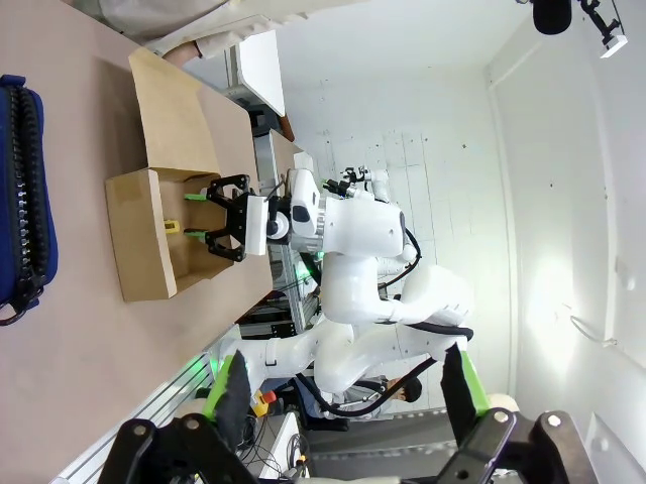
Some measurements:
The point at 424,403: more than 5.8 metres from the lens or not? no
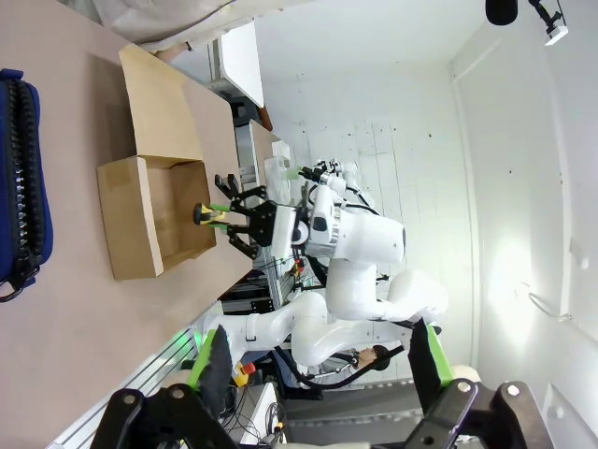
The point at 532,317: more than 1 metre from the lens or not? yes
